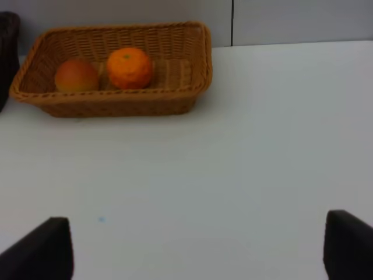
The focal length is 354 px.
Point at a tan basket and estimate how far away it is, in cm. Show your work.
Pixel: (116, 101)
Edge pixels: (16, 75), (212, 66)
Size in the image = √((212 − 16)² + (75 − 66)²) = 196 px
True size ≈ 30.4 cm
Distance = focal length × true size ÷ size in the image = 354 × 30.4 ÷ 196 = 54.9 cm
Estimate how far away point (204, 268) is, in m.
0.389
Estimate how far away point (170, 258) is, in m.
0.399
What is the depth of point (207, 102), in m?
0.580
